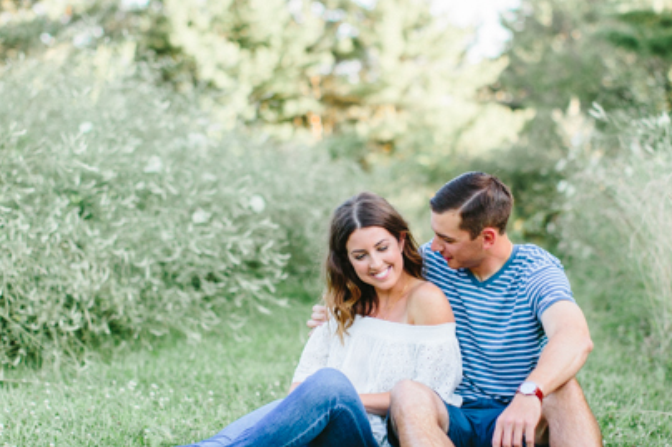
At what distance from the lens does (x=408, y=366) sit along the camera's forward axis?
2806 mm

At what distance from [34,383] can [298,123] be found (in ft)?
57.4

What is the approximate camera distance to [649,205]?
4.82 meters

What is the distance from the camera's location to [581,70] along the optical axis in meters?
17.0

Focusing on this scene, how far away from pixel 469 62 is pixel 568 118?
1105 cm

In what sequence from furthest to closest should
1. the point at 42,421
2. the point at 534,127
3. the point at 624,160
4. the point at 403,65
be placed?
1. the point at 403,65
2. the point at 534,127
3. the point at 624,160
4. the point at 42,421

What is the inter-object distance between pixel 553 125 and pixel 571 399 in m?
11.6

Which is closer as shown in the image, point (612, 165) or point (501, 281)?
point (501, 281)

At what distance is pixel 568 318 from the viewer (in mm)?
2565

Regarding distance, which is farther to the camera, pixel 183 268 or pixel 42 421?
pixel 183 268

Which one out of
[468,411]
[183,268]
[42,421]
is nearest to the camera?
[468,411]

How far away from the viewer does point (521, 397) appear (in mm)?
2422

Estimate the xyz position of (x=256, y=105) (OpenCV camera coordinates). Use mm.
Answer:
(-1855, -2795, 19881)

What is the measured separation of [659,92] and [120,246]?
917cm

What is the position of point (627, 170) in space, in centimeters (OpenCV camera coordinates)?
(204, -37, 569)

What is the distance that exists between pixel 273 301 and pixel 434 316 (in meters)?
3.83

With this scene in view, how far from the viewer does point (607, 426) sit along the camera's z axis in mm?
3347

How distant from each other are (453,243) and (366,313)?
419 millimetres

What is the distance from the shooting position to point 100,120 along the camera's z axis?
5.87m

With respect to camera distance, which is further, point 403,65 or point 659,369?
point 403,65

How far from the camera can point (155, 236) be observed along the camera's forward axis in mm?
5268

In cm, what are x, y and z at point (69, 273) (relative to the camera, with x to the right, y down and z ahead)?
(-145, 27, 460)

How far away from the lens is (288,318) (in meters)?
6.49
